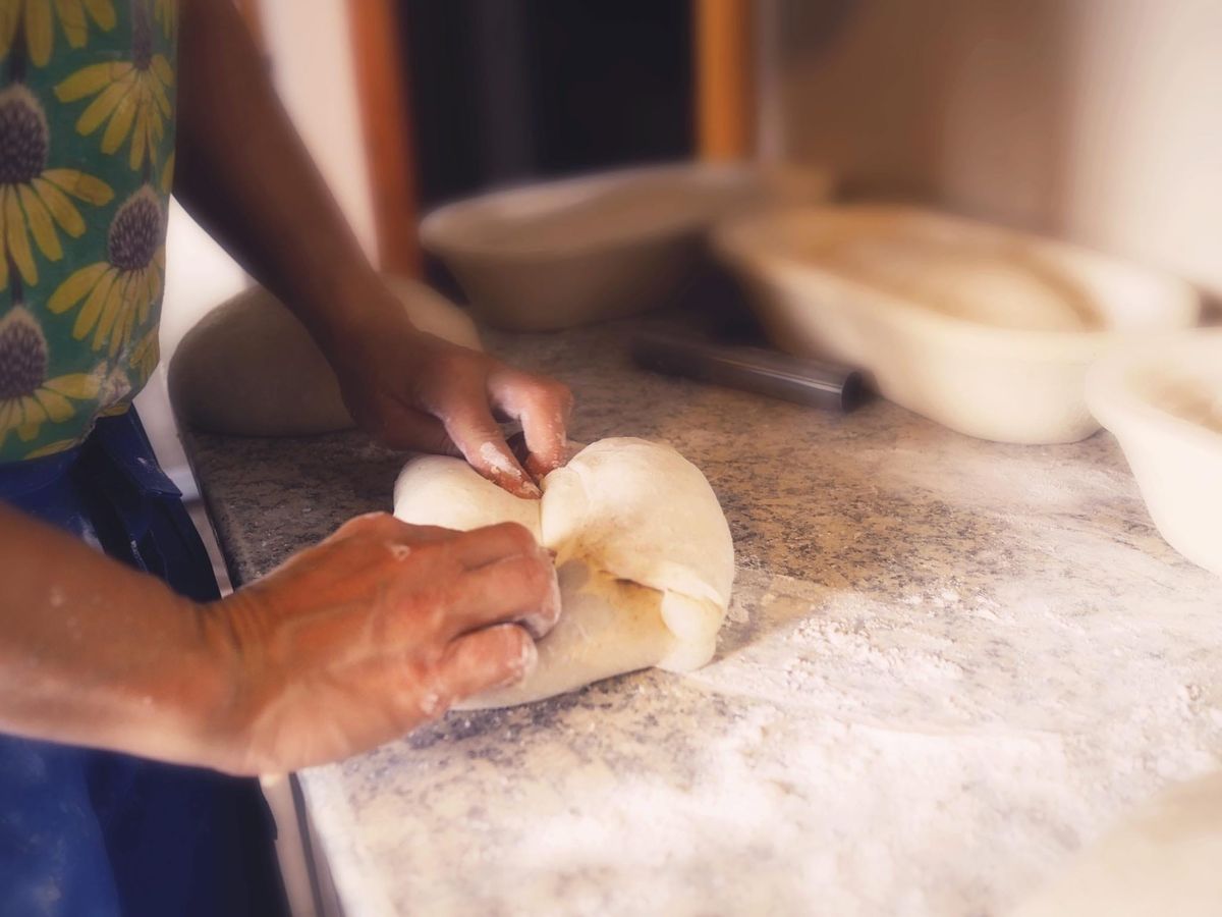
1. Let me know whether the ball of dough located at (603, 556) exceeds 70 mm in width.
yes
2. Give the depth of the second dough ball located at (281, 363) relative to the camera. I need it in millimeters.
Depth: 955 mm.
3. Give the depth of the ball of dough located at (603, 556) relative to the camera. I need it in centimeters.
Roughly 74.9 cm from the viewpoint.
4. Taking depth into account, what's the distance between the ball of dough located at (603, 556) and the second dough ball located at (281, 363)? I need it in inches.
About 12.2 in.
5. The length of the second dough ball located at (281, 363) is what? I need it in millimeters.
About 197 mm, I think.
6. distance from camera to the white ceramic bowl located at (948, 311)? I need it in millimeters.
The camera is 967 mm from the white ceramic bowl located at (948, 311).
